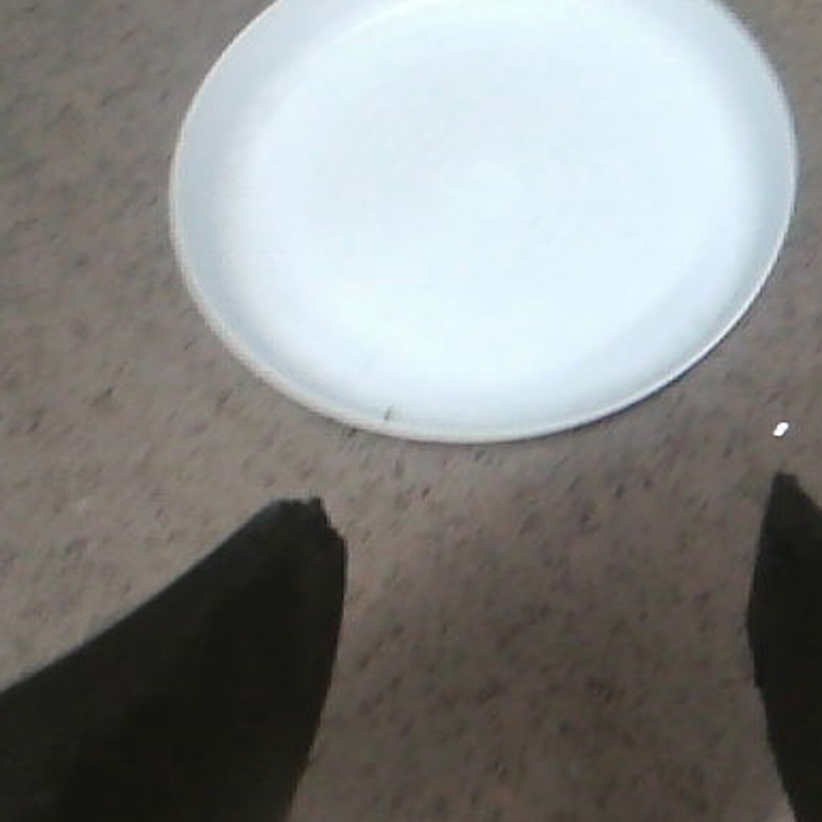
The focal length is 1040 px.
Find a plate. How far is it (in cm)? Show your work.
Pixel: (483, 178)
Edge pixels: (171, 184), (793, 184)
Size in pixels = 793 - 171 = 622 px
True size ≈ 18.1 cm
Depth = focal length · true size / size in pixels = 1040 · 18.1 / 622 = 30.3 cm
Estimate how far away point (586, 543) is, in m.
0.276
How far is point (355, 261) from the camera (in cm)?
31.2
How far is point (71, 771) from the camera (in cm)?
6.7
